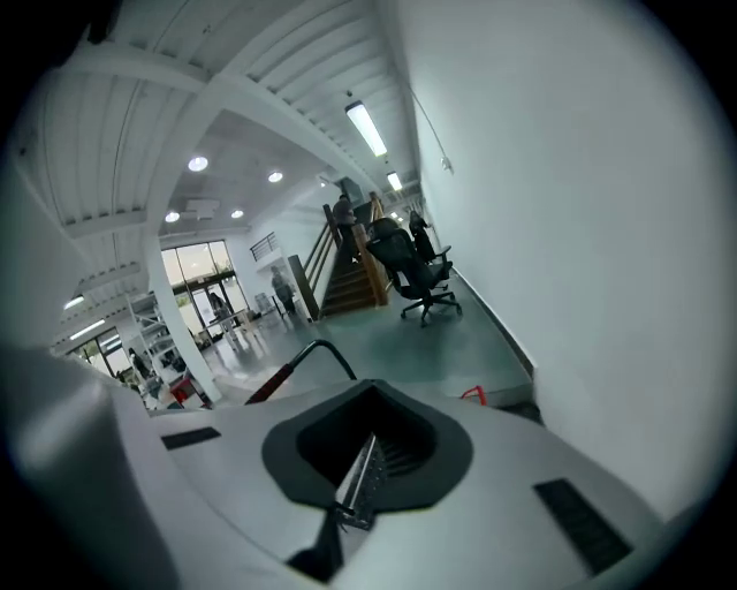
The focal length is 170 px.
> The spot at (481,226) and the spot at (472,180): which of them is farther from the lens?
spot at (481,226)
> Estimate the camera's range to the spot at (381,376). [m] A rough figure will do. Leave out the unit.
1.2
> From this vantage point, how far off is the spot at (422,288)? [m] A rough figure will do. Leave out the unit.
1.6
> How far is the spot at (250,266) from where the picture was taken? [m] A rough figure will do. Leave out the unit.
8.1
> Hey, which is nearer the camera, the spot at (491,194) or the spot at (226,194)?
spot at (491,194)
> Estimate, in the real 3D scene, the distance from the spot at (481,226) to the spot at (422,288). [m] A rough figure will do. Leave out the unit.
0.7
